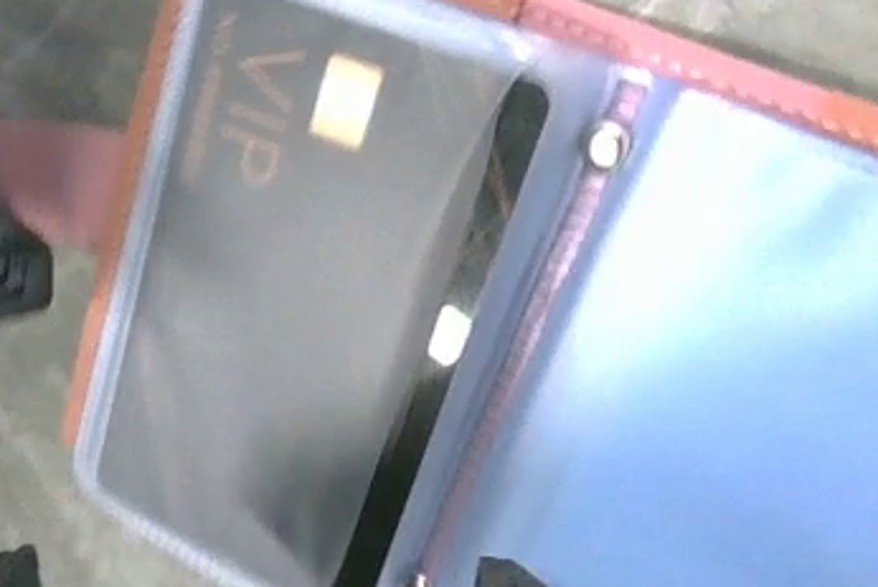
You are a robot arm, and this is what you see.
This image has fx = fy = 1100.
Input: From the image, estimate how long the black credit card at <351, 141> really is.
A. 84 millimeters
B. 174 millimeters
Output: A
